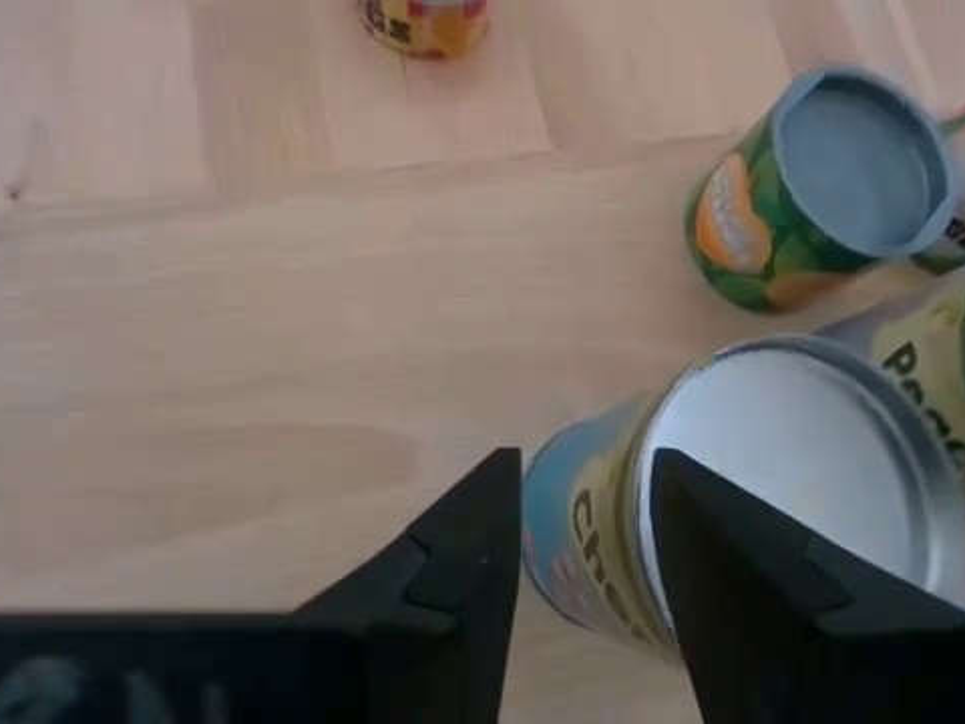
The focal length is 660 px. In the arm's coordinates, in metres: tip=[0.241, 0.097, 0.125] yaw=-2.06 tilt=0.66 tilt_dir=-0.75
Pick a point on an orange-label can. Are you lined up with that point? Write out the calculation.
Orange-label can: at (807, 186)
Spot straight below the gripper: (509, 505)
Error right in the picture ≈ 0.078 m
Error up in the picture ≈ 0.090 m
Picture right, in the arm's axes = (cos(yaw), sin(yaw)) = (cos(-2.06), sin(-2.06)) = (-0.470, -0.883)
Picture up, in the arm's axes = (-sin(yaw), cos(yaw)) = (0.883, -0.470)
Move = error right * picture right + error up * picture up = 0.078 * (-0.470, -0.883) + 0.090 * (0.883, -0.470) = (0.043, -0.111) m
Target = tip + move = (0.241, 0.097) + (0.043, -0.111) = (0.284, -0.014) m
Length of the move = sqrt(0.043^2 + (-0.111)^2) = 0.119 m
Lined up (within 0.02 m)? 0.119 >= 0.02, so no
